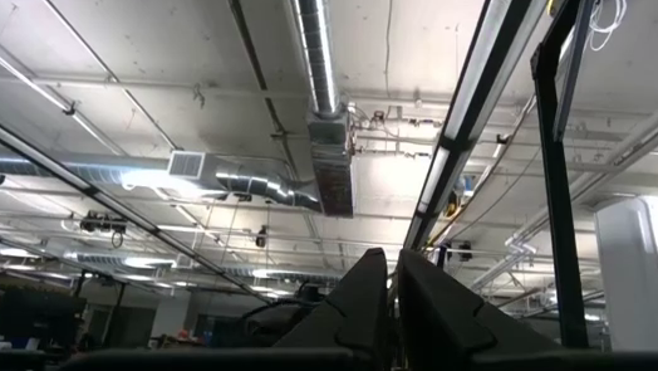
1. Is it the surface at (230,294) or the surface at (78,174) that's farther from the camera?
the surface at (230,294)
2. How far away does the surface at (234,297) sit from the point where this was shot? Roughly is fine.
5.2 metres
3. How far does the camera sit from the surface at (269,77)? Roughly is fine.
2.8 metres
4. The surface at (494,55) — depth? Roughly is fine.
1.6 metres
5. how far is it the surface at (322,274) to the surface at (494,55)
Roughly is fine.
4.2 metres
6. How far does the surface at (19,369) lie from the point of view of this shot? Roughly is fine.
3.7 metres
